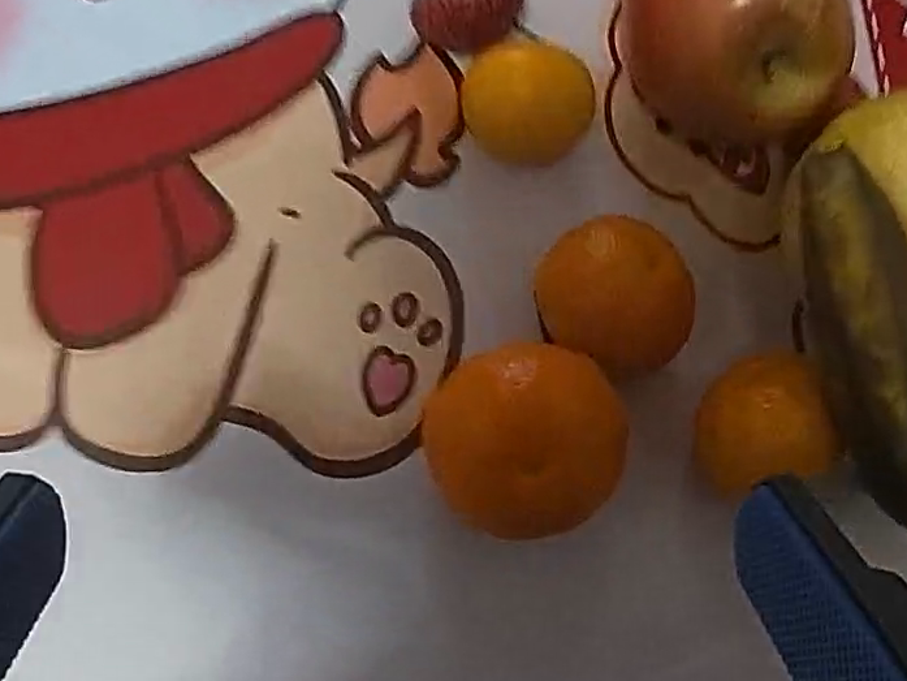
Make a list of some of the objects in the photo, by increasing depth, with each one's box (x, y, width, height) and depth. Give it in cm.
1. orange citrus fruit: [422, 342, 207, 197]; 16.4 cm
2. orange citrus fruit: [694, 352, 148, 145]; 17.2 cm
3. orange citrus fruit: [534, 215, 162, 160]; 17.9 cm
4. orange citrus fruit: [461, 34, 135, 131]; 19.7 cm

